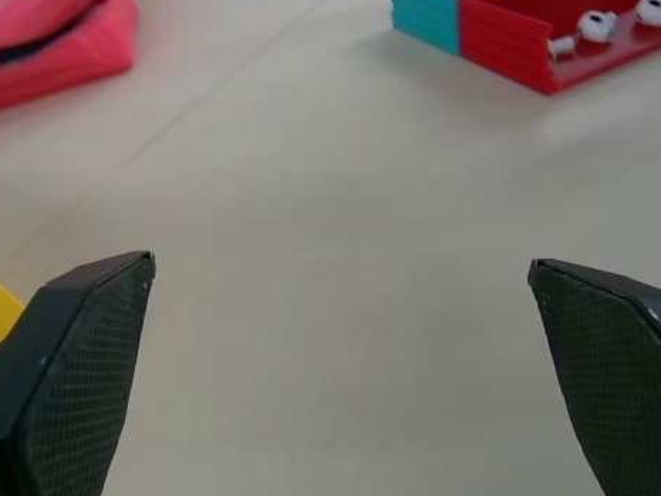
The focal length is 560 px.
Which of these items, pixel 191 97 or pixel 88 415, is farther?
pixel 191 97

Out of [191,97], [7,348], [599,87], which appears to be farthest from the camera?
[191,97]

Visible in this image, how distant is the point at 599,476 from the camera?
0.08 m

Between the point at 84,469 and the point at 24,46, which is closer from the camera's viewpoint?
the point at 84,469

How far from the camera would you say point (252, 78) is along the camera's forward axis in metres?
0.41

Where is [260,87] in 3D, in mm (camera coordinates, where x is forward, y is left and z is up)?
(389, 49, 113)

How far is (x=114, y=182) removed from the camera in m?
0.33

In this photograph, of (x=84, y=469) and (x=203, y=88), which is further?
(x=203, y=88)

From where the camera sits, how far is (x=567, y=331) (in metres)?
0.09

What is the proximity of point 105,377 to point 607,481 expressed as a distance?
0.07 meters

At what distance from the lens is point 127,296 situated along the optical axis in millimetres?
84

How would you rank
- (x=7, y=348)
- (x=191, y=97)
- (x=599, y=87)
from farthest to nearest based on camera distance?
(x=191, y=97)
(x=599, y=87)
(x=7, y=348)

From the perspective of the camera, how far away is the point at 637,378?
7.2 centimetres

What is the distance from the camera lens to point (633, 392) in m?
0.07

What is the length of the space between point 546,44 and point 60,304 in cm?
27.5

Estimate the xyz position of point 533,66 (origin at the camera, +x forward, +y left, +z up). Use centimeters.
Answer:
(28.9, -10.4, 9.4)

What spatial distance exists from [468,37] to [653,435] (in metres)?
0.30

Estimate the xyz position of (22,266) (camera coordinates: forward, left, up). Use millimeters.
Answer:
(278, 158, -10)

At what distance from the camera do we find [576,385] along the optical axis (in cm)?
8.4

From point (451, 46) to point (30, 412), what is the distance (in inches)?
13.36

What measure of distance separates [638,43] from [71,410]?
329mm

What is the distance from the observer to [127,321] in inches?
3.24

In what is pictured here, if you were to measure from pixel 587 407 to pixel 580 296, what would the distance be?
0.053 feet
